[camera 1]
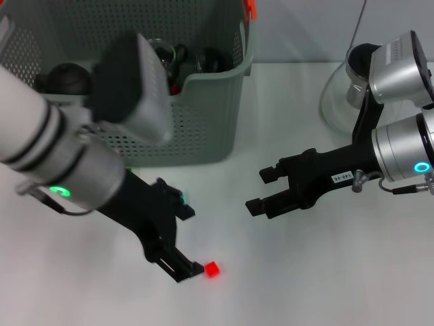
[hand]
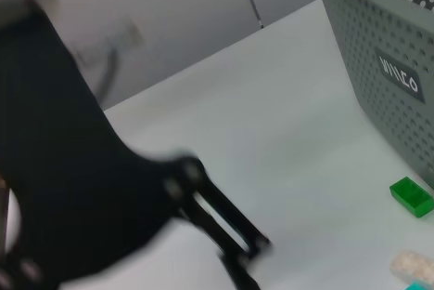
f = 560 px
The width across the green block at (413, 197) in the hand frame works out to 0.018 metres.
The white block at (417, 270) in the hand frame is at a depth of 0.345 metres.
